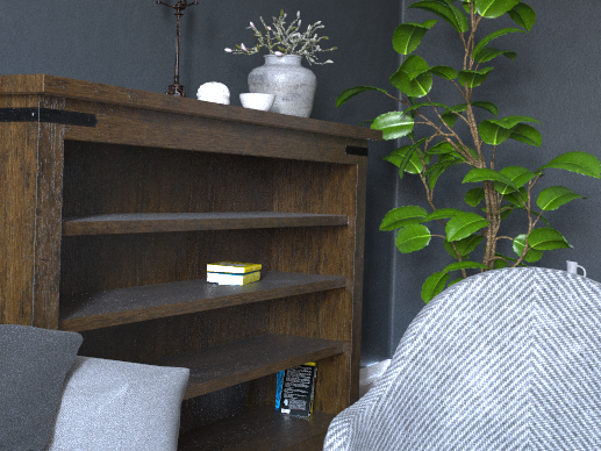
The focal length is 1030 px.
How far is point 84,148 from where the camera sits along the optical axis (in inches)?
118

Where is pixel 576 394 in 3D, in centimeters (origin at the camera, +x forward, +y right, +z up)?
(184, 48, -30)

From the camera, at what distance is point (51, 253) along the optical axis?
231 centimetres

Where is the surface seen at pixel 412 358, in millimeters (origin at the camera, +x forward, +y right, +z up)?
(1815, 194, -232)

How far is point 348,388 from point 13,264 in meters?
1.84

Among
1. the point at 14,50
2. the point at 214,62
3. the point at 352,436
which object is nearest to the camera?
the point at 352,436

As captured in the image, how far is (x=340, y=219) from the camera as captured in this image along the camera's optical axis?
12.4 ft

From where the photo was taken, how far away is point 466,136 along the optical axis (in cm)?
513

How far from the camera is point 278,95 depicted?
138 inches

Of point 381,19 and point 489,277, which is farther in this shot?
point 381,19

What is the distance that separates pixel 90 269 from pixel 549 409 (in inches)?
63.2

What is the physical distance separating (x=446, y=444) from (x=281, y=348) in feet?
6.12

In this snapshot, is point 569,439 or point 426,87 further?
point 426,87

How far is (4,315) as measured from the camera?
90.7 inches

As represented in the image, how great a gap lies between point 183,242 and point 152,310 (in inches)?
30.2

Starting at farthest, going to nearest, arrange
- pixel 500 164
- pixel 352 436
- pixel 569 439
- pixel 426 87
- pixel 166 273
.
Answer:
pixel 500 164
pixel 426 87
pixel 166 273
pixel 569 439
pixel 352 436

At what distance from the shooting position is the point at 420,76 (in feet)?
13.0

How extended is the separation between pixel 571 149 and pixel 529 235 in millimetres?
1222

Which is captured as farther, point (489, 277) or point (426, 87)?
point (426, 87)

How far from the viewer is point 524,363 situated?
1871 millimetres

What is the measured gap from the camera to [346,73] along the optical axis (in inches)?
186

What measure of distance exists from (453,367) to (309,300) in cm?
213

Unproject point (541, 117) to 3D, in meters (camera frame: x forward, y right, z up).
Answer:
(4.96, 1.15, 0.52)
